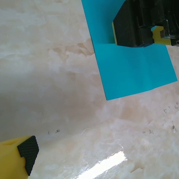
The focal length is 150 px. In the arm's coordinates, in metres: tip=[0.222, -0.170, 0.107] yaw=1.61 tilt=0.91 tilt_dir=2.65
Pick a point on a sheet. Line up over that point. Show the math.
Sheet: at (136, 70)
Spot straight below the gripper: (64, 139)
Error right in the picture ≈ 0.117 m
Error up in the picture ≈ 0.114 m
Picture right, in the arm's axes = (cos(yaw), sin(yaw)) = (cos(1.61), sin(1.61)) = (-0.039, 0.999)
Picture up, in the arm's axes = (-sin(yaw), cos(yaw)) = (-0.999, -0.039)
Move = error right · picture right + error up · picture up = 0.117 · (-0.039, 0.999) + 0.114 · (-0.999, -0.039) = (-0.118, 0.112) m
Goal = tip + move = (0.222, -0.170) + (-0.118, 0.112) = (0.104, -0.058) m
Distance to move = √((-0.118)² + 0.112²) = 0.163 m
Lined up before the move (within 0.02 m)? 0.163 ≥ 0.02, so no
